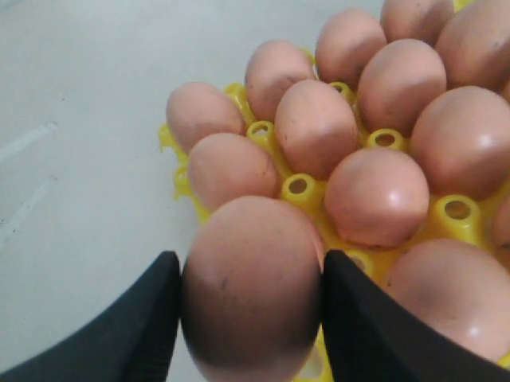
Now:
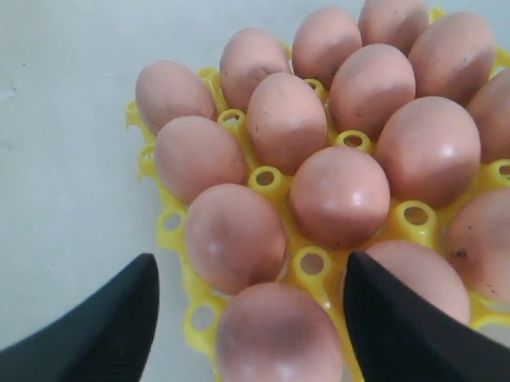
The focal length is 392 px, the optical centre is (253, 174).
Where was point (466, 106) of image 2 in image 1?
[501, 92]
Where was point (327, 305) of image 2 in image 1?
hidden
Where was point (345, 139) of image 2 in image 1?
[377, 139]
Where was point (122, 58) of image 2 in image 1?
[152, 83]
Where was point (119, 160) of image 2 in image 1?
[157, 181]
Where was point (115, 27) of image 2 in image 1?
[144, 54]
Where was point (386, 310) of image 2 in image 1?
on the gripper
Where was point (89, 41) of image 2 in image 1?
[121, 71]
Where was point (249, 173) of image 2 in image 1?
[281, 182]
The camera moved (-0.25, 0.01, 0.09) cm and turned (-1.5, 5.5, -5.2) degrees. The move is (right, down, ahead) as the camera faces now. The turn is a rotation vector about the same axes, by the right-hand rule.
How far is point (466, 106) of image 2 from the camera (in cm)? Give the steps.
Match in image 1: (501, 92)
Lens distortion: small
Without the rotation = (501, 92) rotated by (1.5, -5.5, 5.2) degrees = (459, 106)
Disparity in x = 459 − 466 = -7 px, too small to triangulate
Depth ≈ 20.7 cm
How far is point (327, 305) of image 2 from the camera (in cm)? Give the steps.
Match in image 1: hidden, so can't triangulate
Depth ≈ 14.9 cm
